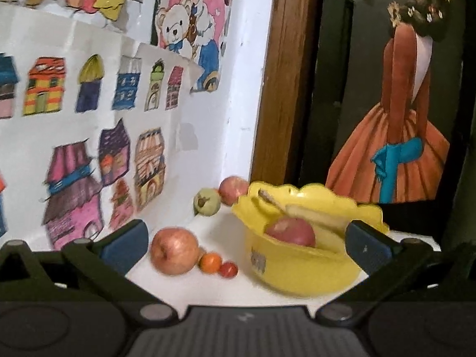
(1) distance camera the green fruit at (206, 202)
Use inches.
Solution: 22.2
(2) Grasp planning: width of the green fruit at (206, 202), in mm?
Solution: 53
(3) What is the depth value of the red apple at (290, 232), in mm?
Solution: 352
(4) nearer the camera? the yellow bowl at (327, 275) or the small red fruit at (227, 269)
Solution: yellow bowl
